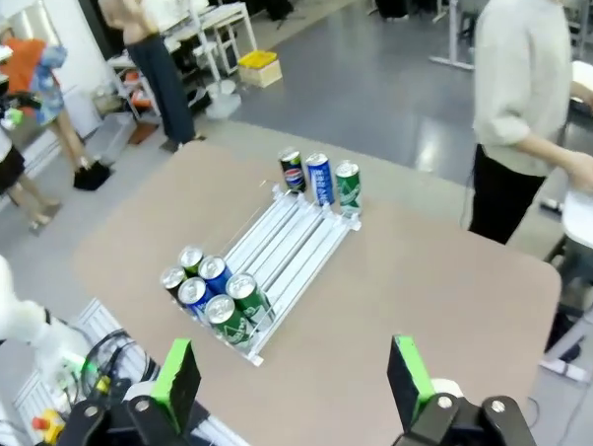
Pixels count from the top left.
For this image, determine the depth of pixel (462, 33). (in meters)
approximately 3.177 m
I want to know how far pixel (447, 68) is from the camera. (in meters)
approximately 2.947 m
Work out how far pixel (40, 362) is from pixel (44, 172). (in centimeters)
approximately 364.3 cm
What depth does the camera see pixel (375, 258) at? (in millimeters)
approximately 730 mm
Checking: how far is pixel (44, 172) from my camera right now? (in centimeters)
approximately 344.5 cm
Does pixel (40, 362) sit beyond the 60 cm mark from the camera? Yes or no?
yes
